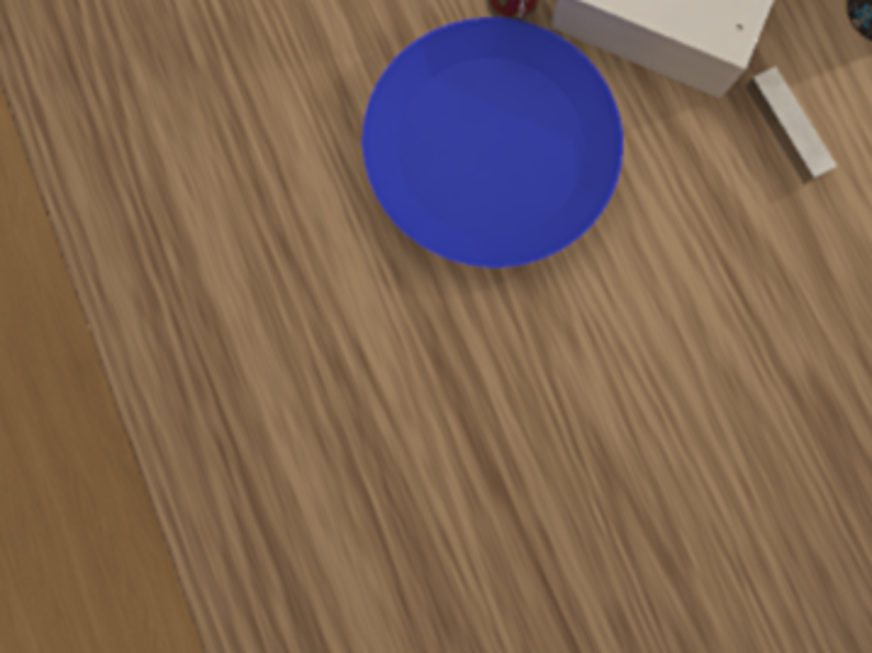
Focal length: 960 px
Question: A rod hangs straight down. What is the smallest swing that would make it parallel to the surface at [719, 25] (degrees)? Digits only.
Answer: 90

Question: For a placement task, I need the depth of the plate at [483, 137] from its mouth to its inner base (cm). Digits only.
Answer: 2.0

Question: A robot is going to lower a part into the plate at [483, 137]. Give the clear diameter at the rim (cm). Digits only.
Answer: 23.5

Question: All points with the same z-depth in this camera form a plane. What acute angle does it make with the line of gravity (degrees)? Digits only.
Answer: 82

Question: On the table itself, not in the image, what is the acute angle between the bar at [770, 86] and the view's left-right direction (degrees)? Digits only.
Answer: 63

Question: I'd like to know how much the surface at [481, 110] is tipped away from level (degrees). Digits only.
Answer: 0

